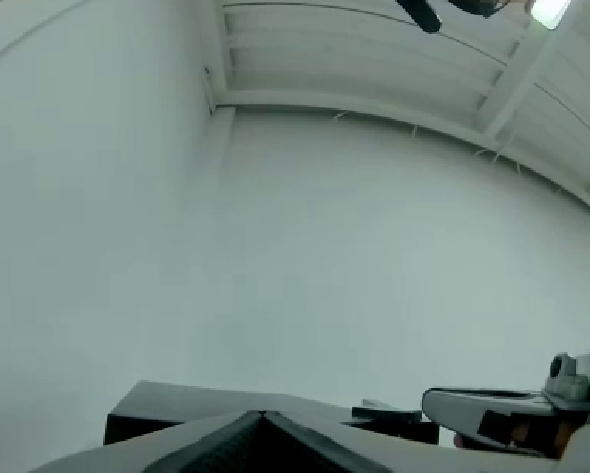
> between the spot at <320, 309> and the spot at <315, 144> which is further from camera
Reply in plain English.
That's the spot at <315, 144>.
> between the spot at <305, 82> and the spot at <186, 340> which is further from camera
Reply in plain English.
That's the spot at <305, 82>.
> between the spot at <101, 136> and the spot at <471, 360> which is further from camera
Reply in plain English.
That's the spot at <471, 360>.
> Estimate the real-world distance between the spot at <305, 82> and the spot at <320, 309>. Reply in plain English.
Approximately 59.7 inches.
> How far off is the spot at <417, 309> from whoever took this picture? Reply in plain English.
39.5 inches, roughly.
